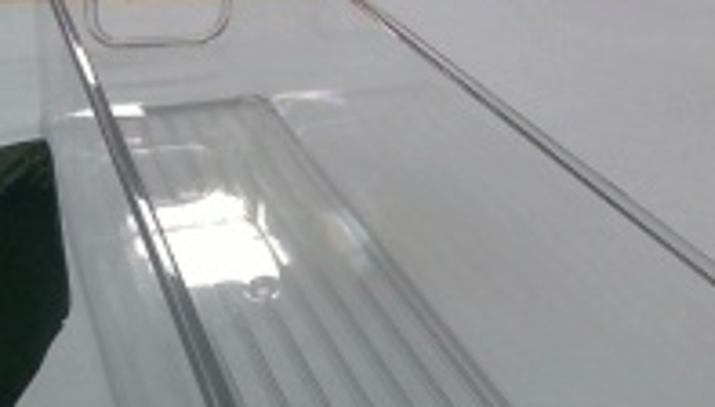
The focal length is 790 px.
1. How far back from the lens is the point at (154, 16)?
Approximately 303 millimeters.
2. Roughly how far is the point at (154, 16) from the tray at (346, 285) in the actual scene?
That's roughly 139 millimeters.
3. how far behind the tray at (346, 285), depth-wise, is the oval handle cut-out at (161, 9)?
Roughly 59 millimeters farther from the camera.
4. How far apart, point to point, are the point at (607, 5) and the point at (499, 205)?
It's about 377 millimeters.
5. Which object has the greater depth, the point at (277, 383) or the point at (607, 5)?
It would be the point at (607, 5).
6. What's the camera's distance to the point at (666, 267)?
157 millimeters, roughly.
